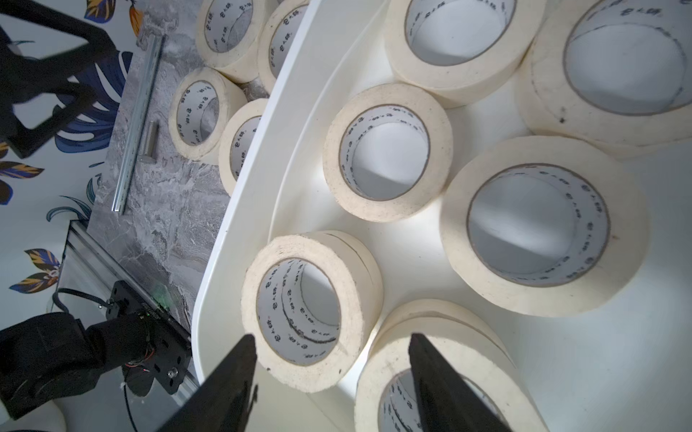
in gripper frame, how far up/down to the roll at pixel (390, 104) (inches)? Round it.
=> The TCP, moving up or down in the end effector's frame to center on the roll at pixel (390, 104), needs to go 3 in up.
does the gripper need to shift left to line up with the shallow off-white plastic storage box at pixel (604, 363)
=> no
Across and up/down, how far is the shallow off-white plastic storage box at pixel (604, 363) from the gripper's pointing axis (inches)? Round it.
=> Move the gripper 8 in to the right and 3 in down.
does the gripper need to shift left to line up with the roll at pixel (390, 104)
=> no
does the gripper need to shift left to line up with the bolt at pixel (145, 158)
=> yes
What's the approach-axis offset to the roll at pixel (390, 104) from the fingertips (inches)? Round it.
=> About 7 in along the axis.
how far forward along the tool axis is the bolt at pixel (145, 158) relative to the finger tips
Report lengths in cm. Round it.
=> 32 cm from the fingertips.
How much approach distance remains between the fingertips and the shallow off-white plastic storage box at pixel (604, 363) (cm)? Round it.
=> That'd be 5 cm.
